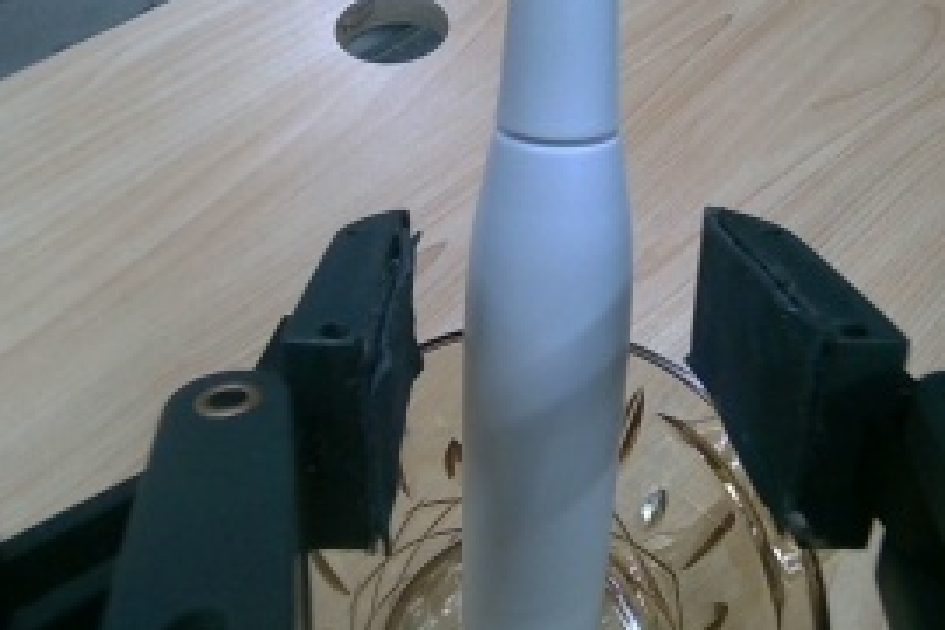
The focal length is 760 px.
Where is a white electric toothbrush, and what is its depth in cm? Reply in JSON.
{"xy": [551, 243], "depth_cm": 8.5}
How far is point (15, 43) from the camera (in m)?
1.20
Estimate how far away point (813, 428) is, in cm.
7.3
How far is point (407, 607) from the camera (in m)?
0.18
